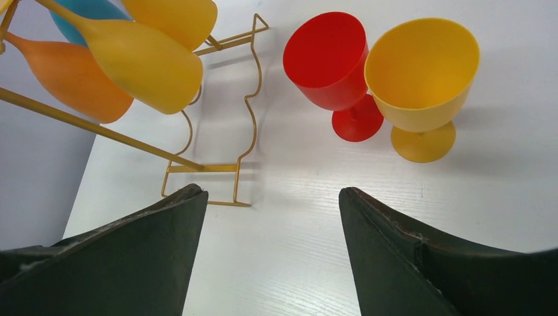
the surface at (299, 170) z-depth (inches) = 17.1
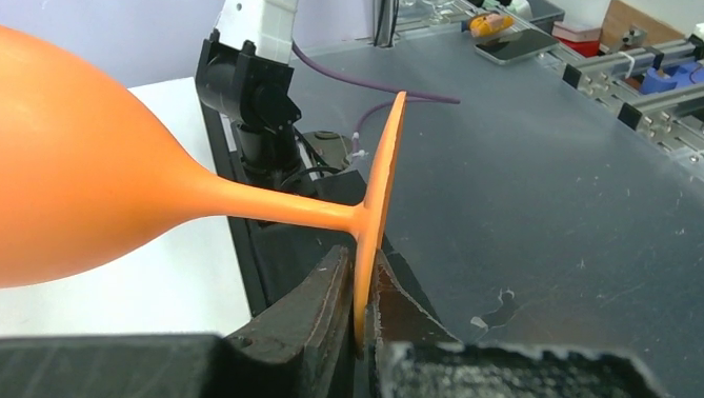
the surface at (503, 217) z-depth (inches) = 18.7
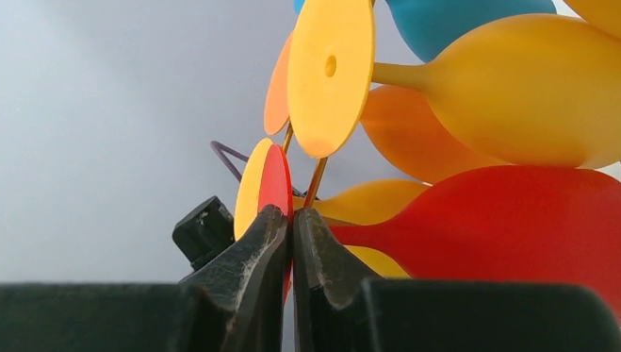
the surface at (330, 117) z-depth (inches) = 6.3
